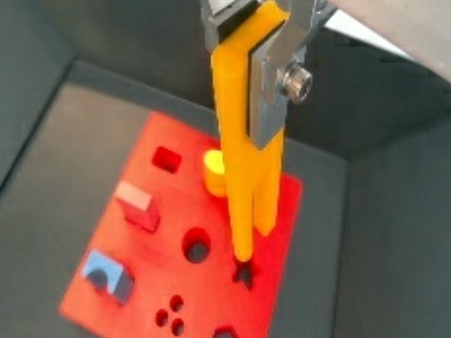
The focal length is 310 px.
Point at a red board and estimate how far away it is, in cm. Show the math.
Location: (143, 262)
Opposite edges: (102, 219), (273, 301)
Size in the image = sqrt((273 - 102)^2 + (301 - 219)^2) = 190 px
Real size: about 22.5 cm
Distance = focal length * real size / size in the image = 310 * 22.5 / 190 = 36.7 cm
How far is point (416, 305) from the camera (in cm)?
34.3
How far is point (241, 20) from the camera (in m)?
0.135
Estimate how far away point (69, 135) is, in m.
0.477
